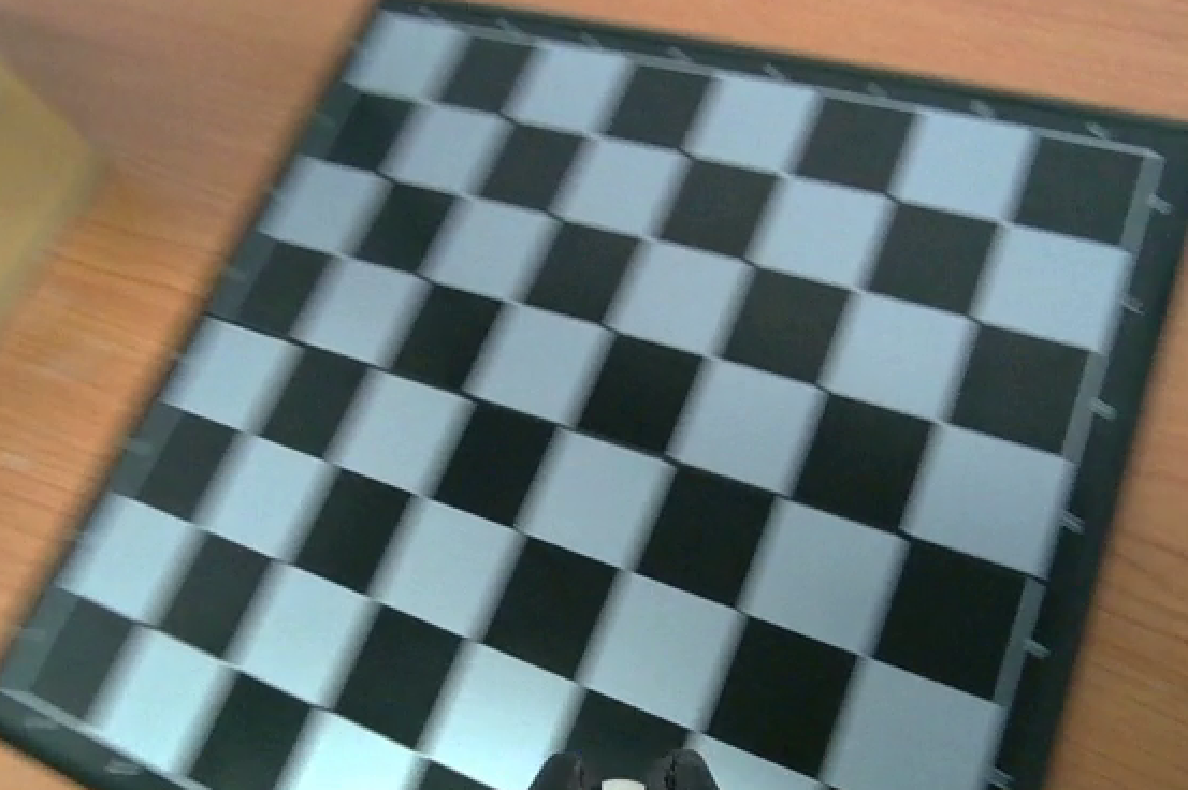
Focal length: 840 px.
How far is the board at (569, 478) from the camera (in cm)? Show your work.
Real size ≈ 27.0 cm
Edge pixels: (173, 373), (1082, 615)
Size in pixels = √((1082 − 173)² + (615 − 373)²) = 941 px
Depth = focal length × real size ÷ size in pixels = 840 × 27.0 ÷ 941 = 24.1 cm
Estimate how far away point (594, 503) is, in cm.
22.8
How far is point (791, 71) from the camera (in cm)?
26.1
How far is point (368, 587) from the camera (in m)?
0.232
